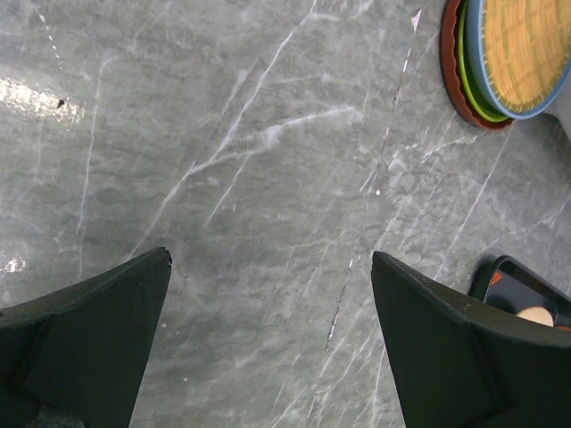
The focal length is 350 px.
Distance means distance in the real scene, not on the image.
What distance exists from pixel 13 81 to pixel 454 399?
8.67 inches

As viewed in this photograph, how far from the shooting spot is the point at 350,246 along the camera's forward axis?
0.308 meters

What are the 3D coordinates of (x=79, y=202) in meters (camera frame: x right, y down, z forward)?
(-0.112, -0.007, 0.190)

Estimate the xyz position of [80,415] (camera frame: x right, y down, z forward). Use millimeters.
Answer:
(-51, 50, 86)

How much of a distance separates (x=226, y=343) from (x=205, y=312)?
0.031 m

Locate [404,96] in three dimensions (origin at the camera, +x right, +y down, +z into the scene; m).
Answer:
(0.111, -0.111, 0.322)

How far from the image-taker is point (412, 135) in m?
0.335

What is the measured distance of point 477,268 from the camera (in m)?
0.437

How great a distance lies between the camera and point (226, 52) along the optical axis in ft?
0.736

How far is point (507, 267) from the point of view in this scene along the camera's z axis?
45.6cm

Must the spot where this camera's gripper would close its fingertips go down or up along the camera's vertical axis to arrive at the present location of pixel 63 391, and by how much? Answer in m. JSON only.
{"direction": "down", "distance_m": 0.022}

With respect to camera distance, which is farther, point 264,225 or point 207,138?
point 264,225

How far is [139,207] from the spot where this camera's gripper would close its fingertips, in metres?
0.102

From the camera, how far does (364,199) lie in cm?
31.0

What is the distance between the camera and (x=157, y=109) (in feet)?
0.676

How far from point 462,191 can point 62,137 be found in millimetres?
385

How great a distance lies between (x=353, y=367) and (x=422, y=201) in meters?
0.178

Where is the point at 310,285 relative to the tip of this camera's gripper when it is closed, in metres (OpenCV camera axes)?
(0.028, 0.040, 0.140)

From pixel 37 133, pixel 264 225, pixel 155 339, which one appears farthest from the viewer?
pixel 264 225

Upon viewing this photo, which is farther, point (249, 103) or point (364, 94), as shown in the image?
point (364, 94)

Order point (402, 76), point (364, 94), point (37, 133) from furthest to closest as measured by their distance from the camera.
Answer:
point (402, 76), point (364, 94), point (37, 133)

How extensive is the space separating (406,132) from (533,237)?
0.337m

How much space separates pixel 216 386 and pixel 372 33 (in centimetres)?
30.6

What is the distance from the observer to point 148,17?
19.7 cm

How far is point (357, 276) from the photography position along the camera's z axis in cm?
31.8

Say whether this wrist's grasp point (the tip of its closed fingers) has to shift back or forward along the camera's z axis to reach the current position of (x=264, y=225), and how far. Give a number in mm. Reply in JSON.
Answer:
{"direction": "forward", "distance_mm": 108}

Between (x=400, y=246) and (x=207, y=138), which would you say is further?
(x=400, y=246)
